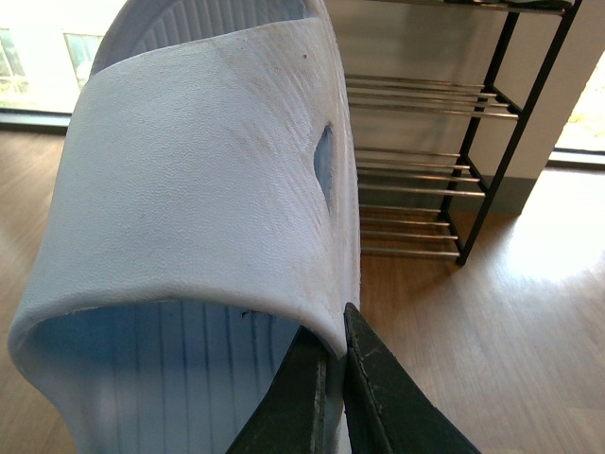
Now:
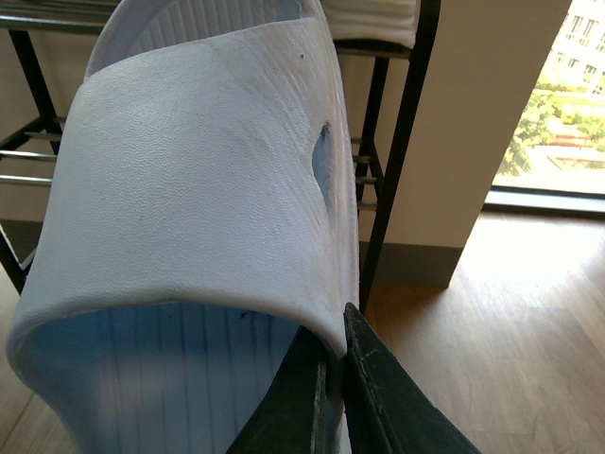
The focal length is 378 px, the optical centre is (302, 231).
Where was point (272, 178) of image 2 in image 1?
moved
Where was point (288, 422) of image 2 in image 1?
on the gripper
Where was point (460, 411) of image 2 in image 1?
[460, 412]
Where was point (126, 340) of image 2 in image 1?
moved
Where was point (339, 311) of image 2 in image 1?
on the gripper
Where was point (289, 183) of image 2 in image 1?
moved
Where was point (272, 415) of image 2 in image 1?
on the gripper
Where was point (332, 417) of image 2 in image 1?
on the gripper
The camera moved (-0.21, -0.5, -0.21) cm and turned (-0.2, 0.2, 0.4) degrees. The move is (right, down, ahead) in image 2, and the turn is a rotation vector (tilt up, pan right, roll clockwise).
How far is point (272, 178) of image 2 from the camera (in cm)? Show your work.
In image 1: it moved, so can't triangulate
Estimated depth ≈ 7.8 cm
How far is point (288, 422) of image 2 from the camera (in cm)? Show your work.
In image 1: it moves with the camera, so can't triangulate
Estimated depth ≈ 6.0 cm
